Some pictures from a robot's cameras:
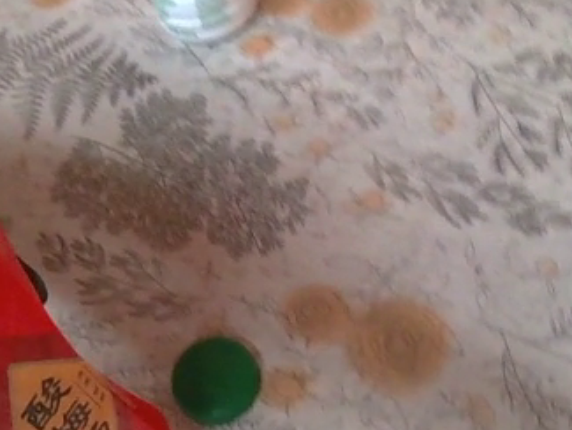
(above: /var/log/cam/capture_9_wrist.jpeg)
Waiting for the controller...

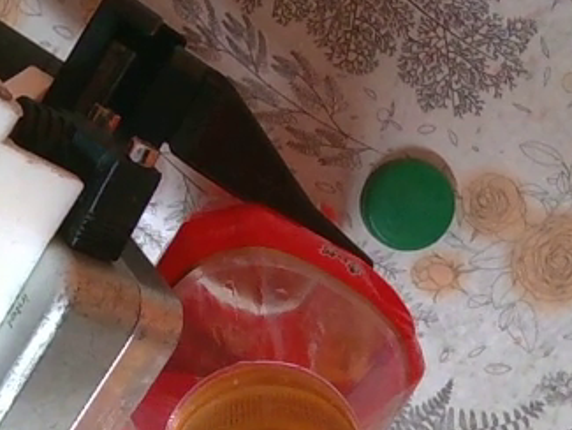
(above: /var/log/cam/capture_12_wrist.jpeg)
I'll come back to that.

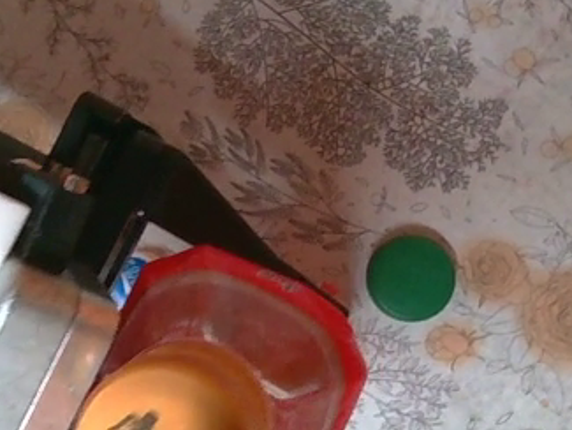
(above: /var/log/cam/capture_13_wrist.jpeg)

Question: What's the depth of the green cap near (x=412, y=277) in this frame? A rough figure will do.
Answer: I'd estimate 0.32 meters.

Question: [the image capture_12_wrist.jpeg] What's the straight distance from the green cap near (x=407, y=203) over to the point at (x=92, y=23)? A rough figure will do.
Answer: I'd say 0.18 meters.

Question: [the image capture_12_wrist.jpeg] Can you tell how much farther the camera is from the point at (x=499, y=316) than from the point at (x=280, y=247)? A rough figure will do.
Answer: That's about 0.18 meters.

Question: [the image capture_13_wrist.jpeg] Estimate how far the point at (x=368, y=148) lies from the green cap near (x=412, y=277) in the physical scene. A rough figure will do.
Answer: Approximately 0.06 meters.

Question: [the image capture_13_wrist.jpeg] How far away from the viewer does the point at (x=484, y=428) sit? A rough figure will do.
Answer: Approximately 0.32 meters.

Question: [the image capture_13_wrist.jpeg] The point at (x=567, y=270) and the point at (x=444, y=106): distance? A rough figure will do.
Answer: Roughly 0.09 meters.

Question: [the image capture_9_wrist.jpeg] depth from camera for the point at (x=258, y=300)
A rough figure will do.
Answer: Maybe 0.33 meters.

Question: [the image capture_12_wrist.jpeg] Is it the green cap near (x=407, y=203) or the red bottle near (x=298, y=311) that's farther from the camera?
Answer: The green cap is the more distant one.

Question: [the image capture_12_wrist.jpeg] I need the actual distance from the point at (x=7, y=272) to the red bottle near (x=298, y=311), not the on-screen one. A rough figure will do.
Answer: 0.06 meters

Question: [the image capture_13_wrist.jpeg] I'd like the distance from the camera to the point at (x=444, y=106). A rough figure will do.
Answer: The depth is 0.33 meters.

